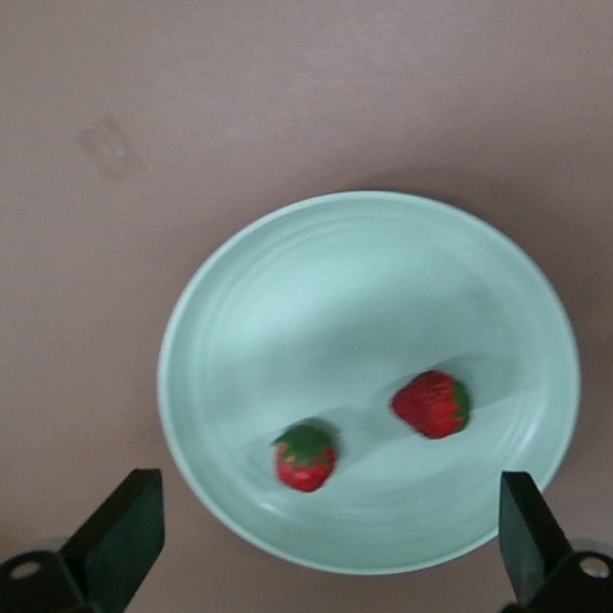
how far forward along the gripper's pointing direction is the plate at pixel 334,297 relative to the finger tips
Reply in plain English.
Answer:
The forward distance from the fingertips along the gripper's axis to the plate at pixel 334,297 is 119 millimeters.
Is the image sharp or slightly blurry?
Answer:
Slightly blurry
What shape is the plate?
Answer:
Round
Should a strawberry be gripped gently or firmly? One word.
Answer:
Gently
